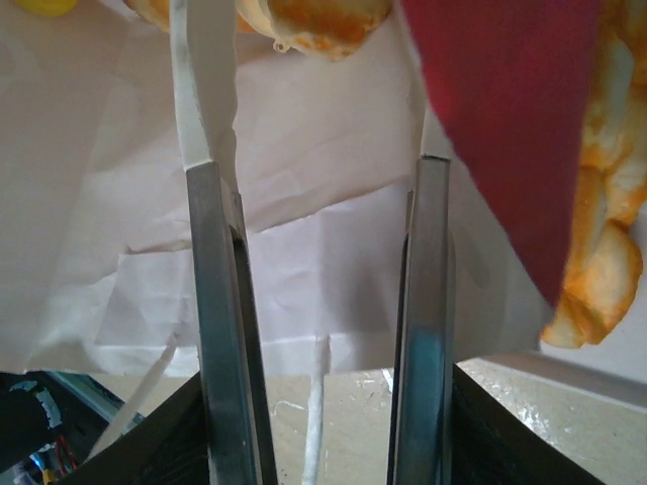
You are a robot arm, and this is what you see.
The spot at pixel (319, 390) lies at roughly 0.27 m from the camera.
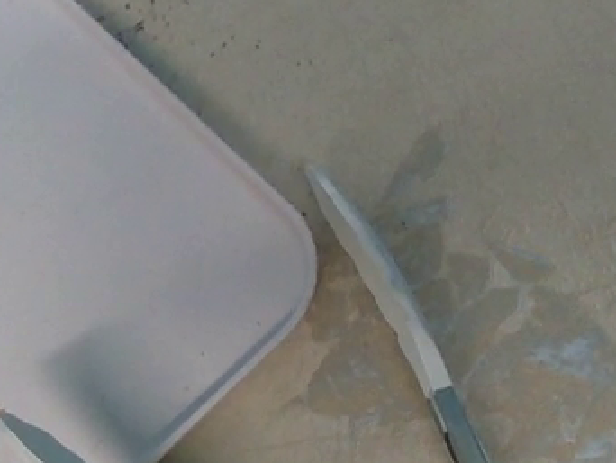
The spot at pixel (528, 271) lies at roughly 0.26 m from the camera.
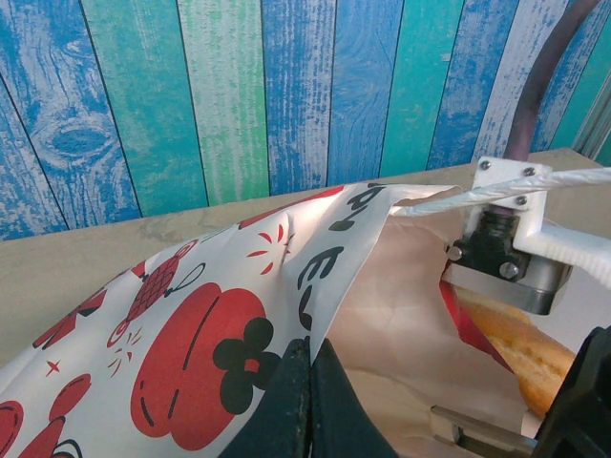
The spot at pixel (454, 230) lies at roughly 0.14 m from the camera.
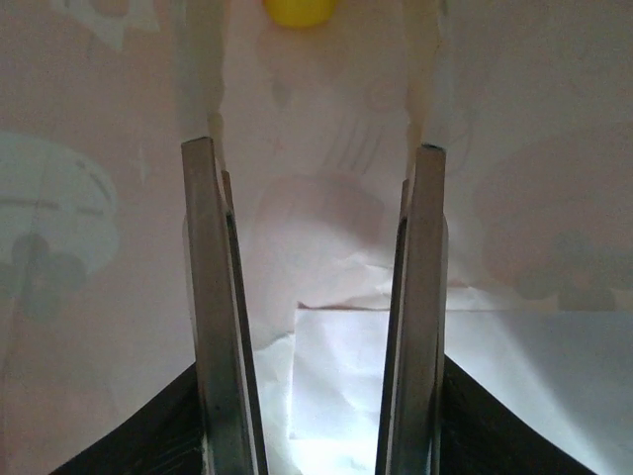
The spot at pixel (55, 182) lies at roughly 0.27 m from the camera.
